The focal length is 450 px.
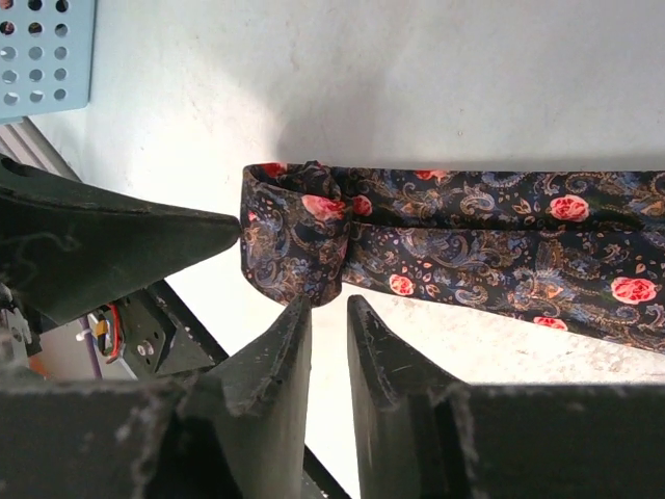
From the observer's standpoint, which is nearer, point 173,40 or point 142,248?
point 142,248

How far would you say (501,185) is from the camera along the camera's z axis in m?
0.17

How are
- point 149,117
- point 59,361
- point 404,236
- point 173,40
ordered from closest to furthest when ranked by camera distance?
1. point 404,236
2. point 173,40
3. point 149,117
4. point 59,361

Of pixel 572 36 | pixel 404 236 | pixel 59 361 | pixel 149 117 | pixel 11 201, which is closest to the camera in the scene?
pixel 11 201

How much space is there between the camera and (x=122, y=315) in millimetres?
387

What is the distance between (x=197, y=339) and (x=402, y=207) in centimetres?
21.3

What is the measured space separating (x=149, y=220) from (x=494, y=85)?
5.25 inches

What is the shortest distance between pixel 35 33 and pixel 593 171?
1.028 feet

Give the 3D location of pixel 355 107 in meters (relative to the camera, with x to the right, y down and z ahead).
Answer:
(0.010, -0.063, 0.200)

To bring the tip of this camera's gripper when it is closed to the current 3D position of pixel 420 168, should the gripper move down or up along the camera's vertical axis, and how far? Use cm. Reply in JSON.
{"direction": "up", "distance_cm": 5.2}

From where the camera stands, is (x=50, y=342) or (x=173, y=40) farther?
(x=50, y=342)

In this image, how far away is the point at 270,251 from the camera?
200 millimetres

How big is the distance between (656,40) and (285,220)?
0.14 meters

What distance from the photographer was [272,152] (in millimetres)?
238

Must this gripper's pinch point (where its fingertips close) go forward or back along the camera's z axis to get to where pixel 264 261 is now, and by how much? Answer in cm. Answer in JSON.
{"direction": "forward", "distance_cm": 5.3}

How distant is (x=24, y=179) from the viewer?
131mm

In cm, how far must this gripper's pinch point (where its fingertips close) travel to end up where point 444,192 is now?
7.2

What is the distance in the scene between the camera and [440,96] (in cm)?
17.6

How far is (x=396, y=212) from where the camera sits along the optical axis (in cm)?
20.2

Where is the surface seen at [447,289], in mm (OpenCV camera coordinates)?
(47, 16, 185)

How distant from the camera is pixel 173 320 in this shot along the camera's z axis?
35.1 centimetres

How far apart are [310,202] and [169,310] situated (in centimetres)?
21.8

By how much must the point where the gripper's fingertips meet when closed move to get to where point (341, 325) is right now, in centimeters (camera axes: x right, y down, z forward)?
(0.7, 2.4, 9.9)

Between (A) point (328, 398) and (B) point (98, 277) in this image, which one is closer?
(B) point (98, 277)

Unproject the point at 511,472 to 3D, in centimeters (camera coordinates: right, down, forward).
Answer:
(1.3, 1.7, 3.3)

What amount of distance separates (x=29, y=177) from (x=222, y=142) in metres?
0.13

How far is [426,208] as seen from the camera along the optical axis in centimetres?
19.2
